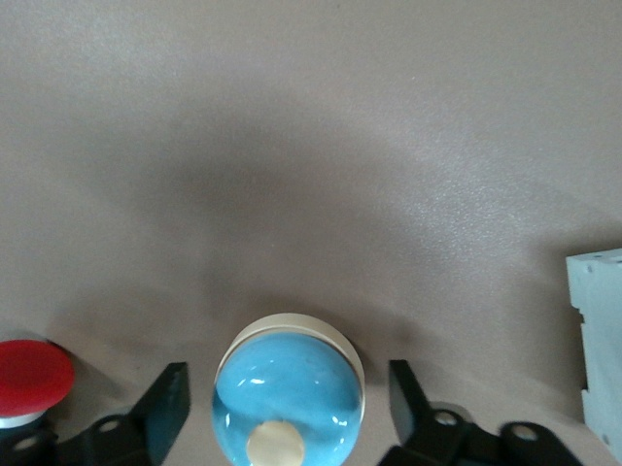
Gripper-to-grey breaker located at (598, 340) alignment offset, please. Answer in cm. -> 11.3 centimetres right; 2.5 centimetres up.
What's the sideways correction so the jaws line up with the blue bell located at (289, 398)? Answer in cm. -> 0.2 centimetres right.
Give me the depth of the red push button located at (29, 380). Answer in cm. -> 15.1 centimetres.
